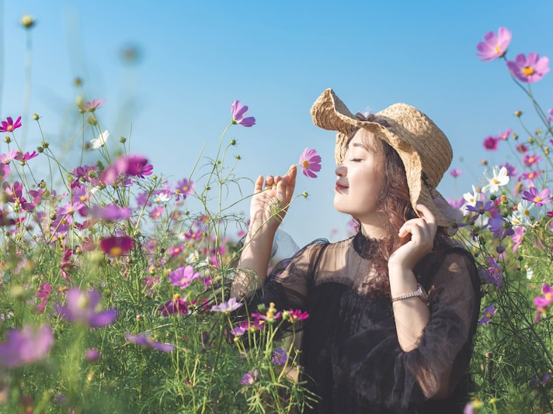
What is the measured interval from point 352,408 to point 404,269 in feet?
1.45

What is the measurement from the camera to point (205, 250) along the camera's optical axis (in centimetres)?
273

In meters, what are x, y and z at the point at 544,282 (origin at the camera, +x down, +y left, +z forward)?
(0.23, -0.83, 2.15)

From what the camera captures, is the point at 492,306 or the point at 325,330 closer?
the point at 325,330

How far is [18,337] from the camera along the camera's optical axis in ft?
3.25

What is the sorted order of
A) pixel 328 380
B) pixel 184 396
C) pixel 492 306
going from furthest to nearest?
pixel 492 306 → pixel 328 380 → pixel 184 396

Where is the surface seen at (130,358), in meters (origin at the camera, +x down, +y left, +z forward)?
(0.40, 0.38, 1.80)

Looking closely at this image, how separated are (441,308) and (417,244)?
18 cm

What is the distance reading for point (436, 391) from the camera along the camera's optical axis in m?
1.79

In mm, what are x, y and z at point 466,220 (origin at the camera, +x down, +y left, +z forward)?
(42, -586, 2145)

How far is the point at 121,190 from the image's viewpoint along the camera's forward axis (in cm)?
183

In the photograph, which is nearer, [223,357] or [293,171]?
[223,357]

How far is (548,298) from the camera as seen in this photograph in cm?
168

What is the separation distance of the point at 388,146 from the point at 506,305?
0.61 metres

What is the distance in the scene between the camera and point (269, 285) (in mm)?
2139

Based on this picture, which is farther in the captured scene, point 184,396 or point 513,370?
point 513,370

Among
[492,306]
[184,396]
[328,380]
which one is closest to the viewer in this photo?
[184,396]

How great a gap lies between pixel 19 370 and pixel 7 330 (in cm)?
35

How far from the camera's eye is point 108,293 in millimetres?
1807

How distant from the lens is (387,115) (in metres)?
2.17

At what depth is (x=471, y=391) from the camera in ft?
6.62

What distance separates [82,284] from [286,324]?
63 centimetres

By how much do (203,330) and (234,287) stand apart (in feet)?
0.60
